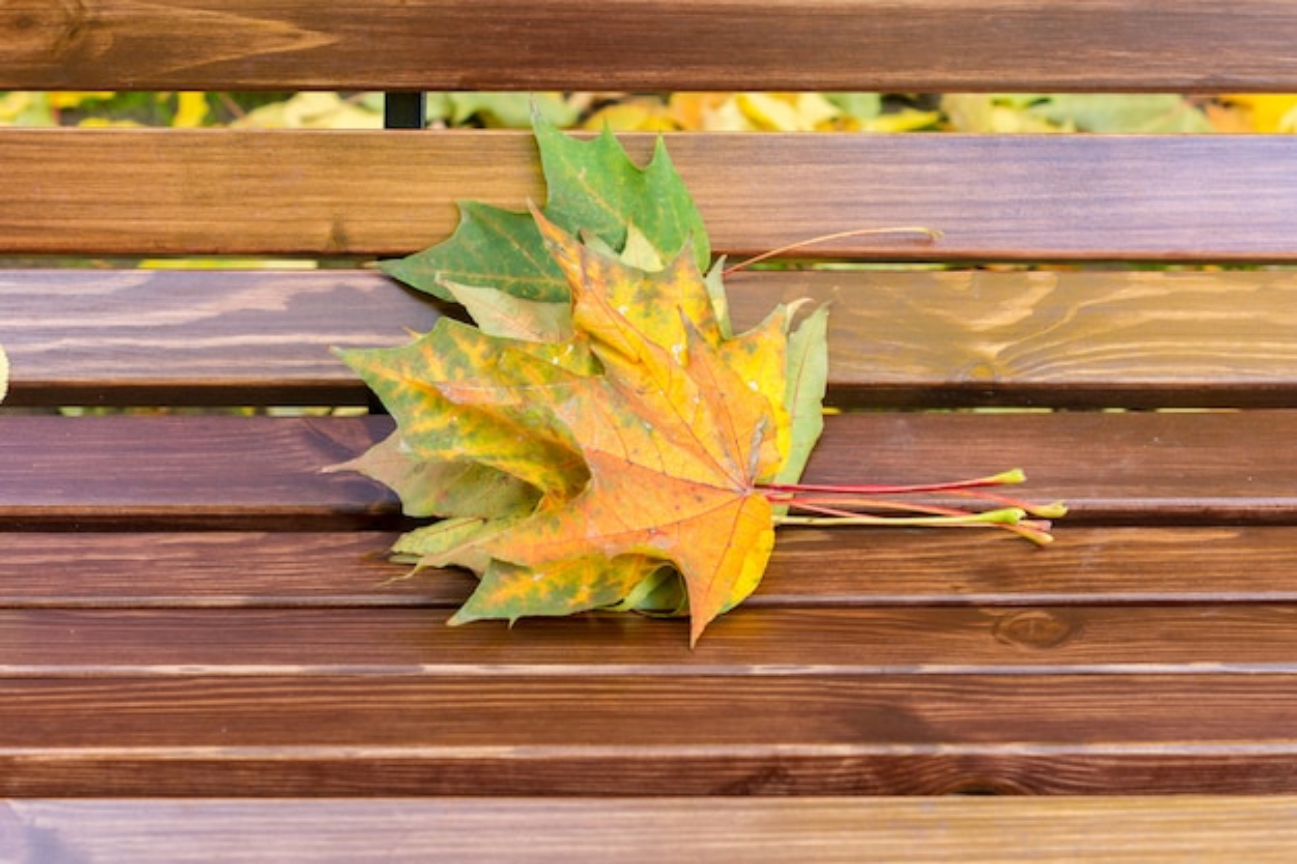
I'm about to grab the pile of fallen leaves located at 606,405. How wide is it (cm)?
16.8cm
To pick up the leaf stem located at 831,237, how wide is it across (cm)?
0.2cm
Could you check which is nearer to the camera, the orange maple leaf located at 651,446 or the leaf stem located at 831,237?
The orange maple leaf
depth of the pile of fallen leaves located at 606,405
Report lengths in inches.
26.7in
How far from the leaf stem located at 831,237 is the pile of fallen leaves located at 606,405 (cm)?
17.7cm
